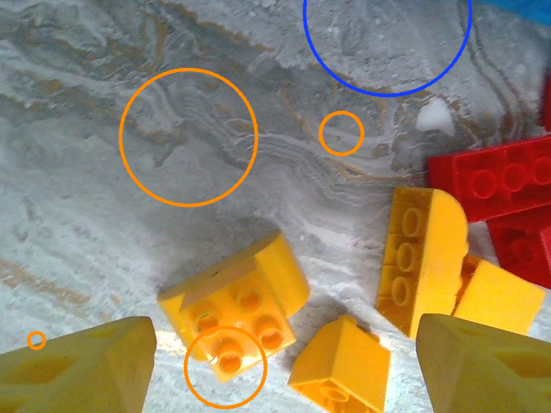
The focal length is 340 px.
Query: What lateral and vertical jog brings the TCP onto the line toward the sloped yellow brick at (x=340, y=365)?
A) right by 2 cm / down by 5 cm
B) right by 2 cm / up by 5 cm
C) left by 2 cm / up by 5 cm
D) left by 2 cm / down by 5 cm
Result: A
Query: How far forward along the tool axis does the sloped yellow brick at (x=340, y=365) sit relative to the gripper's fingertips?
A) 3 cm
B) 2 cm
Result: A
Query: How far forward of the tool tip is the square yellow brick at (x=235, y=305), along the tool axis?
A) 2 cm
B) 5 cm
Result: A
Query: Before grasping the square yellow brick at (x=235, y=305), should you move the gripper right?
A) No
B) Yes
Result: A
